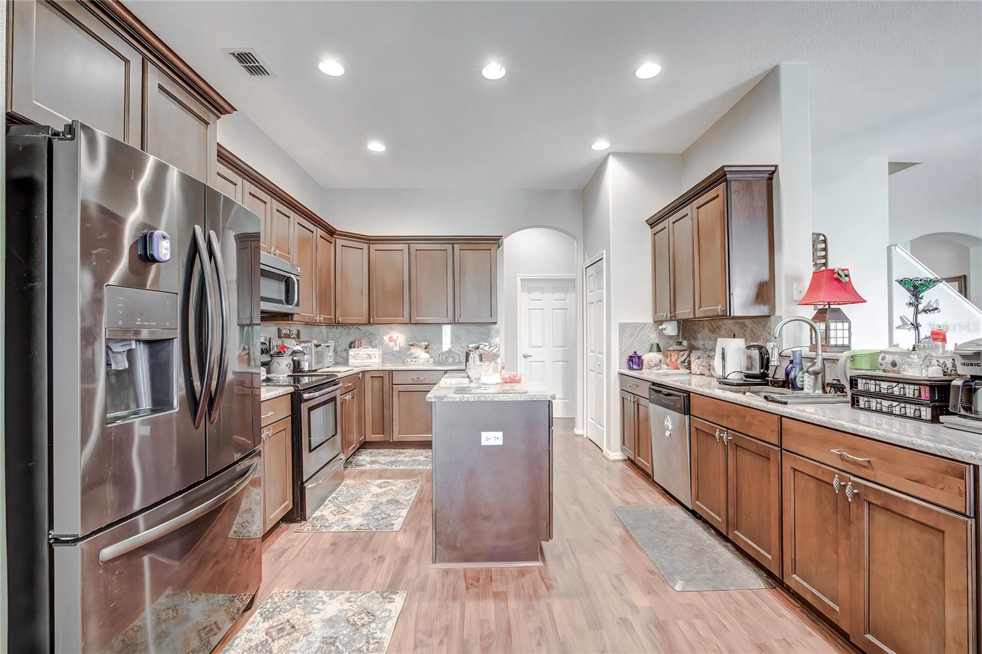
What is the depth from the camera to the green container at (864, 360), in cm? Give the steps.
Edge pixels: (844, 353), (880, 353)
Actual span across the view ≈ 17.2 cm
Span in the image = 880 − 844 = 36 px
Focal length ≈ 440 px
Distance from the camera = focal length × actual span ÷ span in the image = 440 × 17.2 ÷ 36 = 210.2 cm
